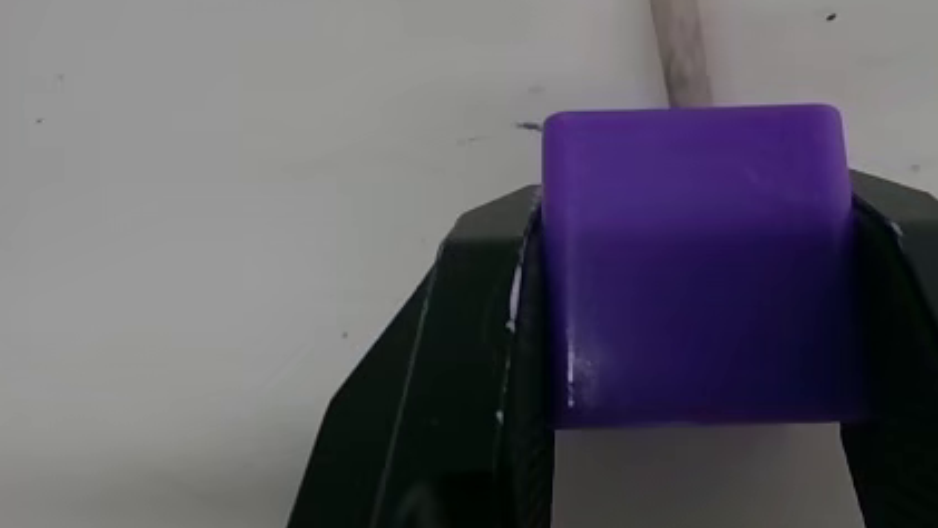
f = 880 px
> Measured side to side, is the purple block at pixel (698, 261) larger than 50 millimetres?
No.
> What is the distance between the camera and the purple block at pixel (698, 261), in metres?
0.078 metres.
